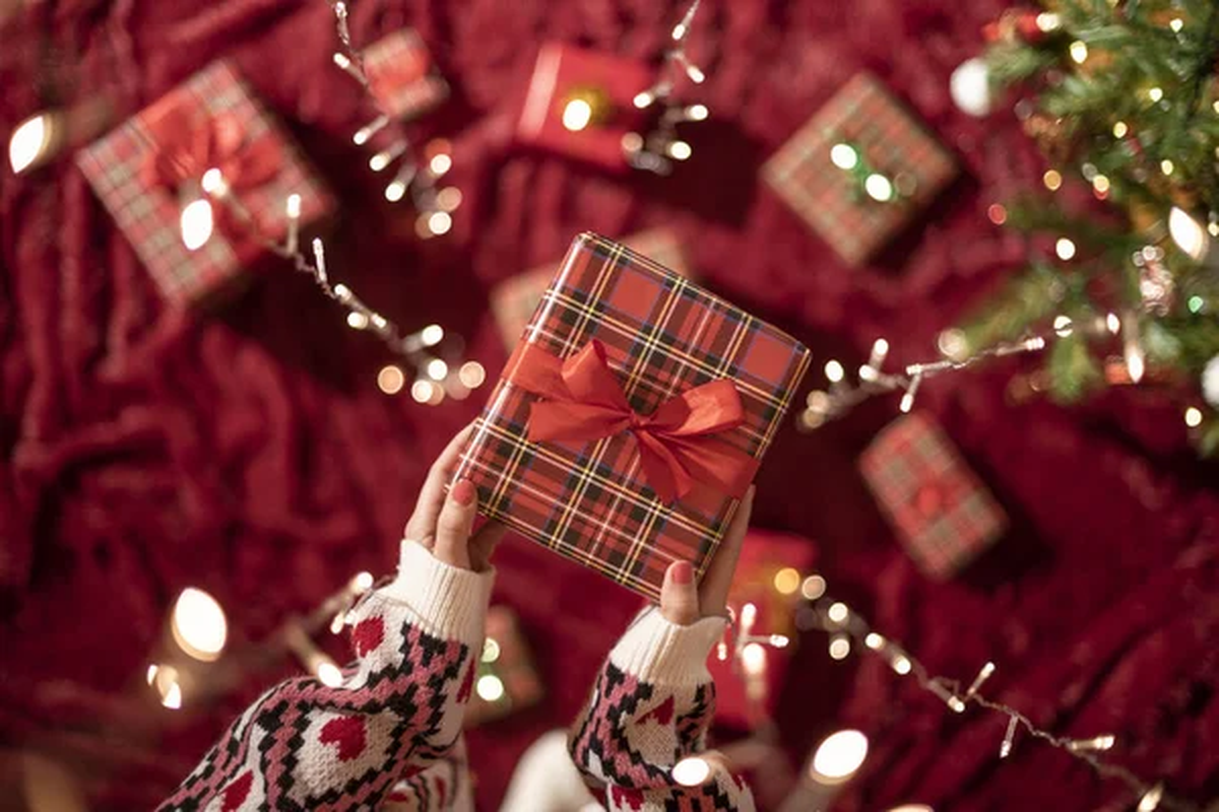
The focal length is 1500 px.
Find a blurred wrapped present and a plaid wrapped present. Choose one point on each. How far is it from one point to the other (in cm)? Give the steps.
Blurred wrapped present: pixel (202, 183), depth ≈ 140.0 cm
Plaid wrapped present: pixel (630, 417), depth ≈ 109.5 cm
Offset in the image plane ≈ 45.1 cm
Depth offset = 140.0 - 109.5 = 30.5 cm
Straight-line distance = √(offset in the image plane² + depth offset²) = √(45.1² + 30.5²) = 54.4 cm
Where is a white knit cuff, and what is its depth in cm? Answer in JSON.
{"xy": [667, 650], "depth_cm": 111.7}
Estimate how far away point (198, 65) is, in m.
1.500
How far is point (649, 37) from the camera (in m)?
1.508
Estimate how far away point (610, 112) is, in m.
1.472
